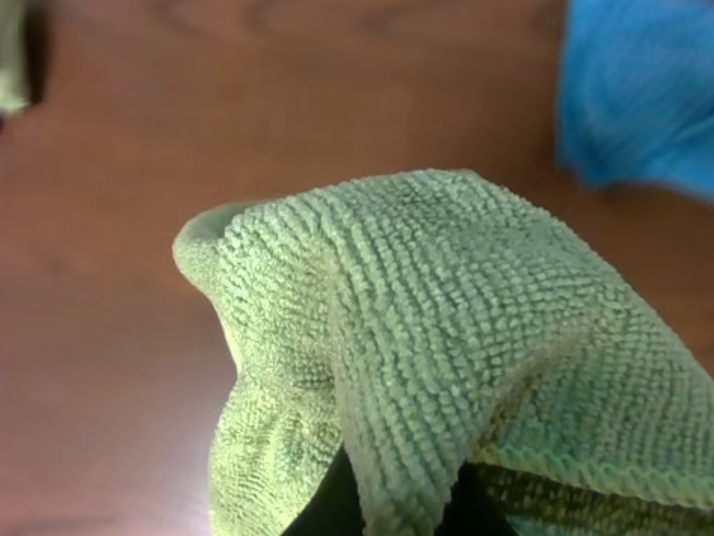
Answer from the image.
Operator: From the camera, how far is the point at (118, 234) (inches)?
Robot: 17.0
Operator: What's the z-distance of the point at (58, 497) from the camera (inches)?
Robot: 16.4
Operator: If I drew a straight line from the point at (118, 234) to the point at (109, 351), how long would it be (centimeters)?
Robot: 9.7
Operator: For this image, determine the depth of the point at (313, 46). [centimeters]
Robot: 40.8
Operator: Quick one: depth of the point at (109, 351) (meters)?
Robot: 0.421
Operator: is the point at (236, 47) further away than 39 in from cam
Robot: No
